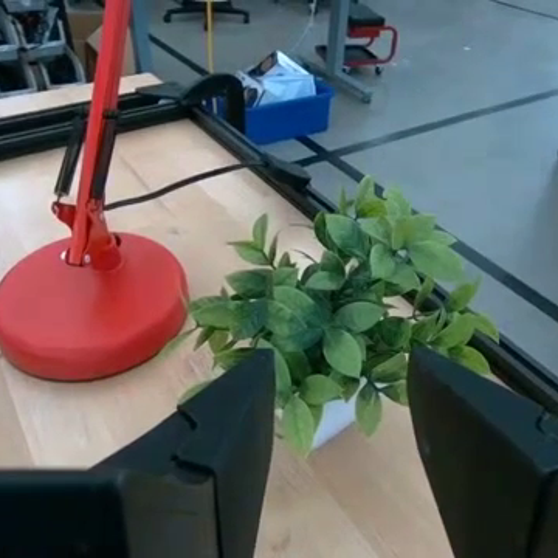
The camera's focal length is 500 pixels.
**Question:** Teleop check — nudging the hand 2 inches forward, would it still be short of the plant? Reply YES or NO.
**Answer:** YES

